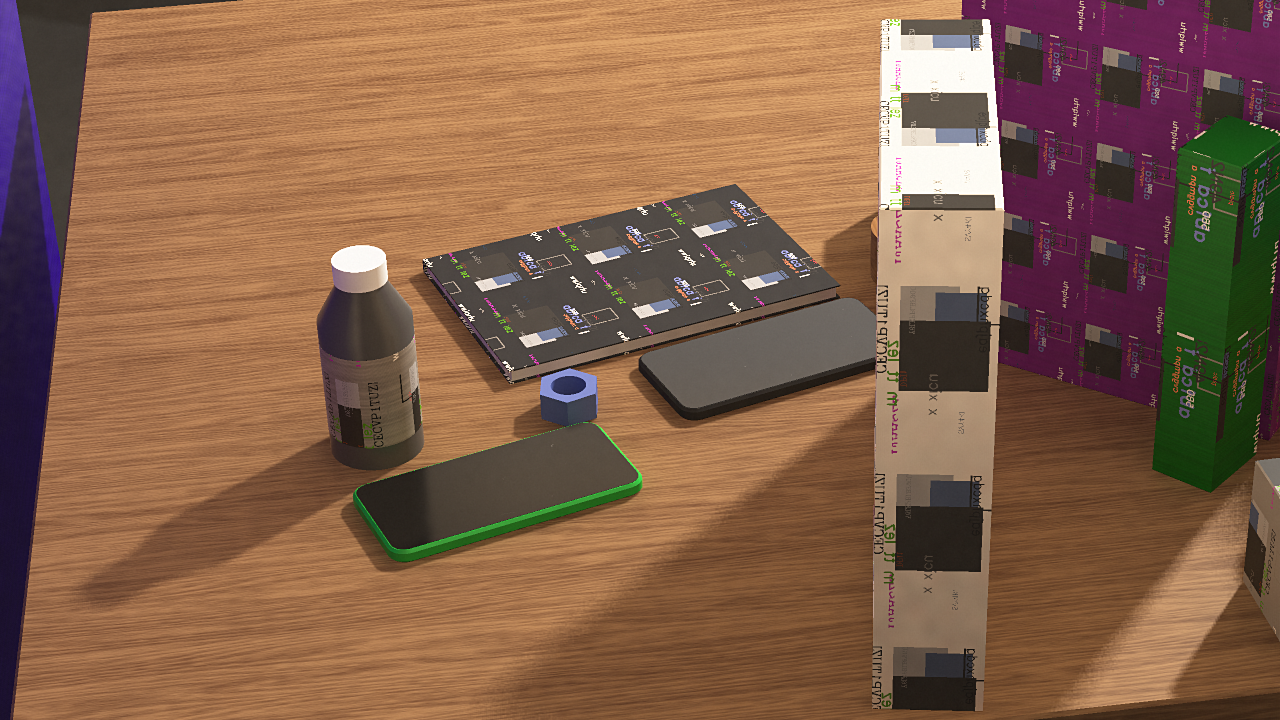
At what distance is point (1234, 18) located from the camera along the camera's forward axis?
1381 mm

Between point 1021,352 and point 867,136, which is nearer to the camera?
point 1021,352

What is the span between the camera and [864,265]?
167.6 centimetres

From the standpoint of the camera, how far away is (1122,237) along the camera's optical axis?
1.482m

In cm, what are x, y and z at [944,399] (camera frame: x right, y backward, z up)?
(13.8, -120.7, -1.8)

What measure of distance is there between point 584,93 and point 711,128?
108 mm

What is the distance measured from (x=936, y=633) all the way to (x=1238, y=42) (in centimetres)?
35.8

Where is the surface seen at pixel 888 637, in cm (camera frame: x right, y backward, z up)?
(12.0, -128.1, -13.3)

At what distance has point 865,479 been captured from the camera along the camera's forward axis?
147.4cm

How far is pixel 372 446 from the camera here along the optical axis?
1.490 meters

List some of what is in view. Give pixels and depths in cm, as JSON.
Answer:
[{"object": "bottle", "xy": [369, 365], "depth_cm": 146.2}, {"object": "phone", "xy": [764, 359], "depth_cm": 156.9}]

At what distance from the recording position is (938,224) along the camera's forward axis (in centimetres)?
116.0

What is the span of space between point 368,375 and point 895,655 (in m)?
0.353

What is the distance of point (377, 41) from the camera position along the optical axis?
198.5 centimetres

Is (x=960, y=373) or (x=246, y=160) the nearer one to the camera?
(x=960, y=373)

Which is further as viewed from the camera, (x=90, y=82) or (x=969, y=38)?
(x=90, y=82)

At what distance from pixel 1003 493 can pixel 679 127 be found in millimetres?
486

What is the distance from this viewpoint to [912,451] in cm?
122.3
